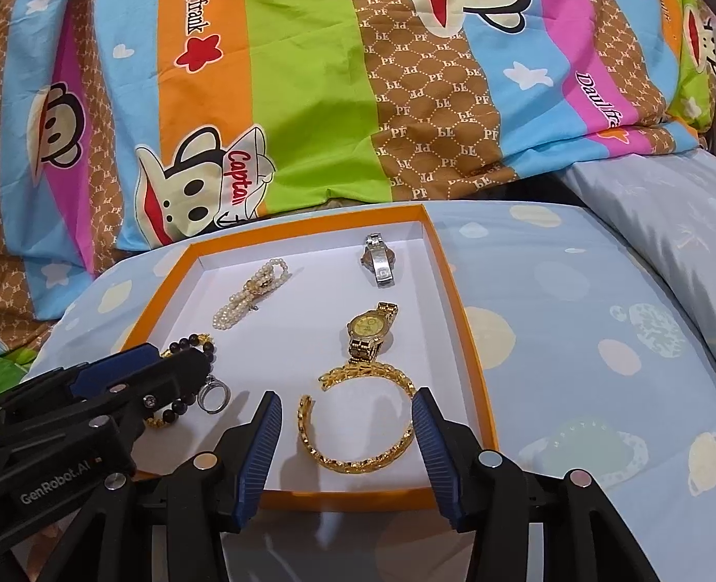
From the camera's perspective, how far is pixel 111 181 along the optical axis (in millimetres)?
397

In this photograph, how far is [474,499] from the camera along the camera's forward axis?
62 millimetres

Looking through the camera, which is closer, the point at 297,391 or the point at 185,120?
the point at 297,391

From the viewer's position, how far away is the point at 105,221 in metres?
0.377

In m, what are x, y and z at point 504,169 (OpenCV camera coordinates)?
(0.156, -0.132, 0.299)

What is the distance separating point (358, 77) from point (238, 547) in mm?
433

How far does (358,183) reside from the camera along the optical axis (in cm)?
33.9

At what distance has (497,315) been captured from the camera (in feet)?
0.584

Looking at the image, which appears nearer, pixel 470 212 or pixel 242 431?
pixel 242 431

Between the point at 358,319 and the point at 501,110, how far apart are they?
0.299 metres

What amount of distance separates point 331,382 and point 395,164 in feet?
0.830

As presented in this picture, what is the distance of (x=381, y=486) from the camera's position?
11.6 centimetres

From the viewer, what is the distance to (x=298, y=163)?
36.0 centimetres

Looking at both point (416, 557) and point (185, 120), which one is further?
point (185, 120)

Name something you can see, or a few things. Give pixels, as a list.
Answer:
- gold chain bracelet (361, 423)

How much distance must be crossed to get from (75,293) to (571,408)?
672mm

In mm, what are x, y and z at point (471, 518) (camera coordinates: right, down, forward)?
(28, 53, 58)

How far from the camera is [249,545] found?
98 millimetres
